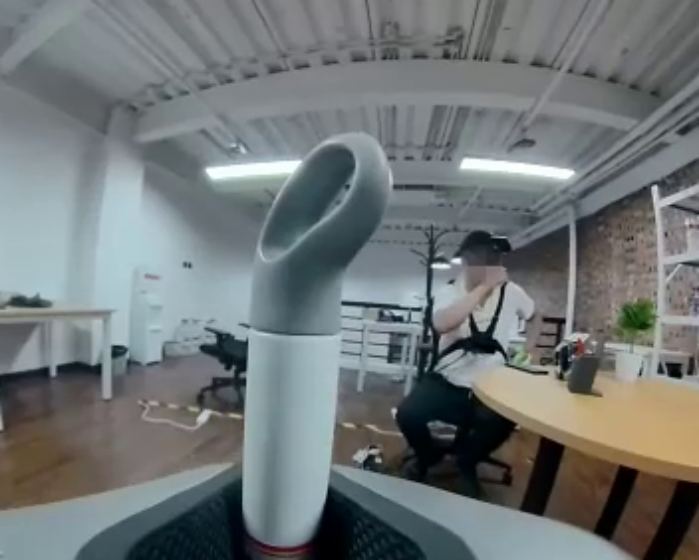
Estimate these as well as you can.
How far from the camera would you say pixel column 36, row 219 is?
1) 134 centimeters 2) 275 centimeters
2) 275 centimeters
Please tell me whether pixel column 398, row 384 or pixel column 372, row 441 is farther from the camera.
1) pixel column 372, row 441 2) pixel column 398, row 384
2) pixel column 398, row 384
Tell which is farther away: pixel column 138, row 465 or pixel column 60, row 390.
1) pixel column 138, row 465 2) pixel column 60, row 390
2) pixel column 60, row 390
